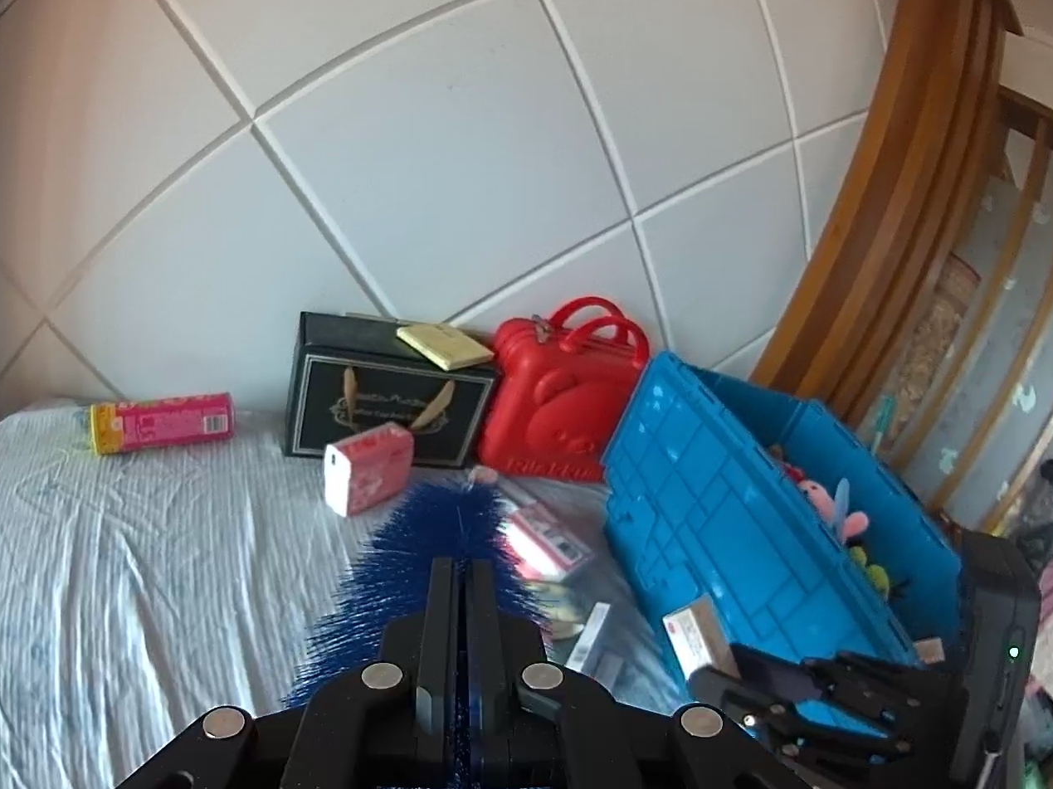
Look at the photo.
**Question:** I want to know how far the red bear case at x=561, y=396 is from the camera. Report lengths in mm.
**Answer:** roughly 735 millimeters

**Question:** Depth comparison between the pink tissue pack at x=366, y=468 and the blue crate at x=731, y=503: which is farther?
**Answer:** the pink tissue pack

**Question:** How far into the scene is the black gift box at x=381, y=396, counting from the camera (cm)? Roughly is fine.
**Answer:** roughly 69 centimeters

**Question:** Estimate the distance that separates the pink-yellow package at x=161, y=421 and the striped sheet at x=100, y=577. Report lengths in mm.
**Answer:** roughly 238 millimeters

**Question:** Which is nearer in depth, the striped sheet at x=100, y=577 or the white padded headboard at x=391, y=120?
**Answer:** the striped sheet

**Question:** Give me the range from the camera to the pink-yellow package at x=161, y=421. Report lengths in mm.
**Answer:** roughly 610 millimeters

